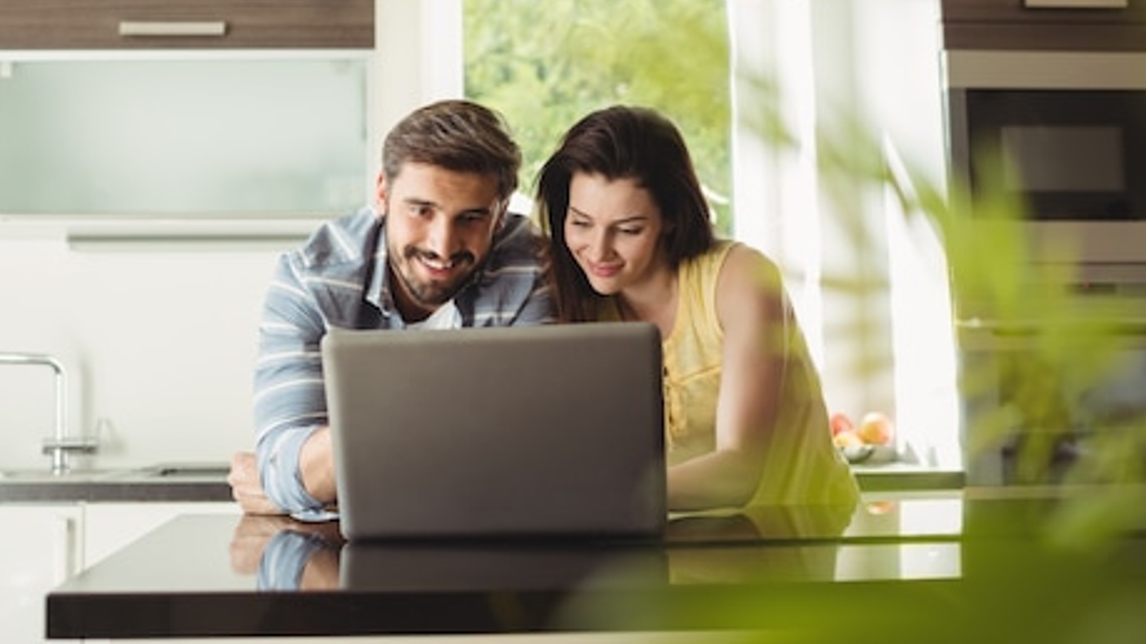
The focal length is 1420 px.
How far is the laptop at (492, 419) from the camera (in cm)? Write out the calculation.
Edges: (330, 432), (664, 426)
Actual span ≈ 33.4 cm
Span in pixels = √((664 - 330)² + (432 - 426)²) = 334 px
Depth = focal length · actual span / span in pixels = 1420 · 33.4 / 334 = 142.0 cm
